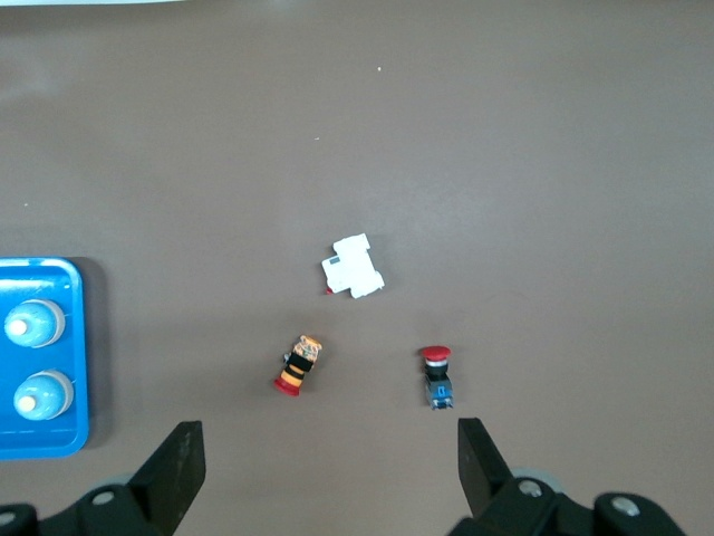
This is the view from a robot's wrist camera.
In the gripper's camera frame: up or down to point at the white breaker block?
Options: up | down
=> up
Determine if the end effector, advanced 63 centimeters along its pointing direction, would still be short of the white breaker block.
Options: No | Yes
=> No
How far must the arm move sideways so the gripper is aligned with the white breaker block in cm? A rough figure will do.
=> 1 centimeter right.
